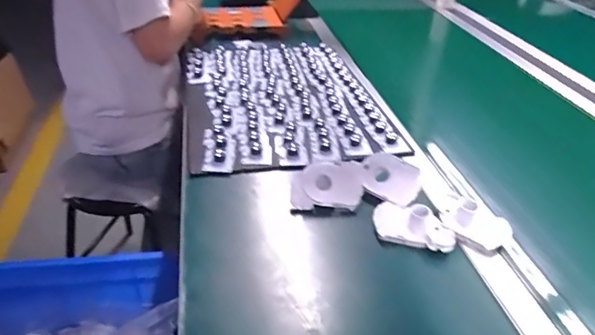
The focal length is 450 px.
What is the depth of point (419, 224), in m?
0.577
